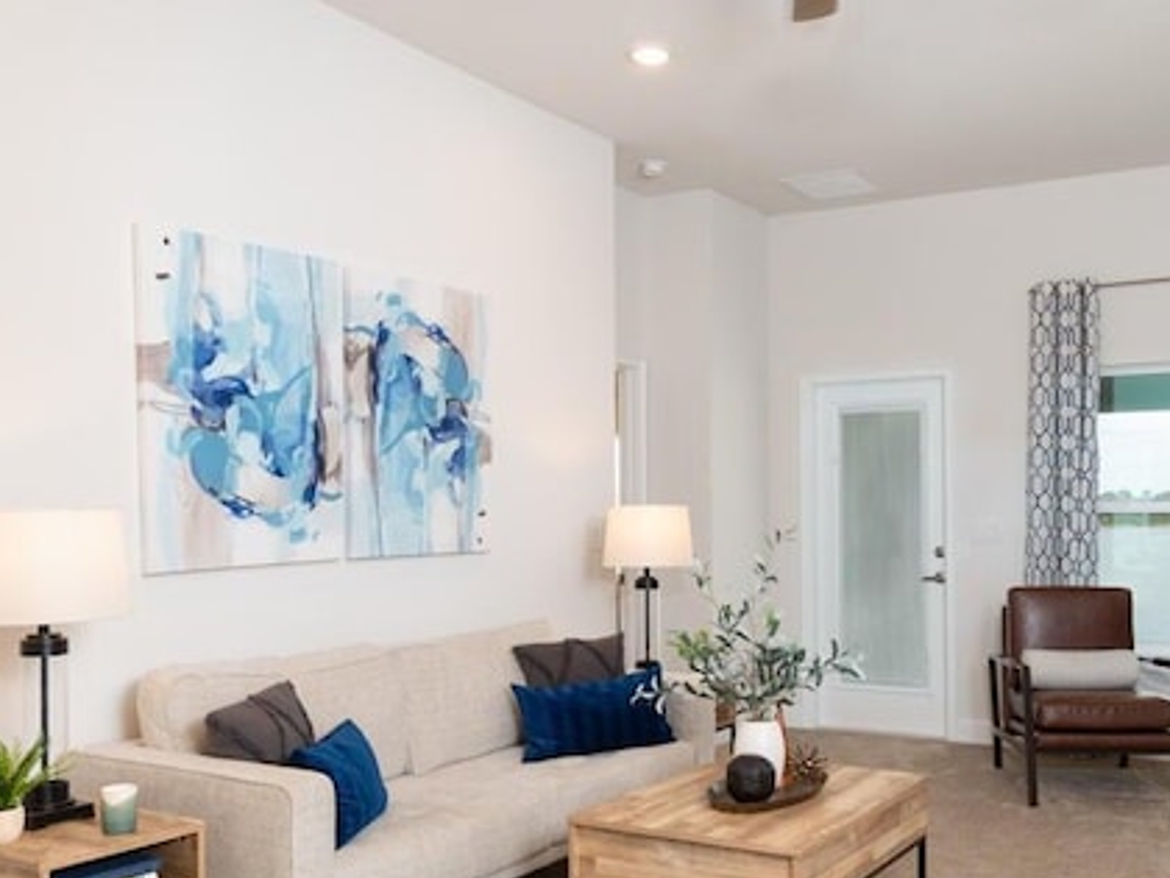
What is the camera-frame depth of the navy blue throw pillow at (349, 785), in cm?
329.5
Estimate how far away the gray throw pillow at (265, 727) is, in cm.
331.6
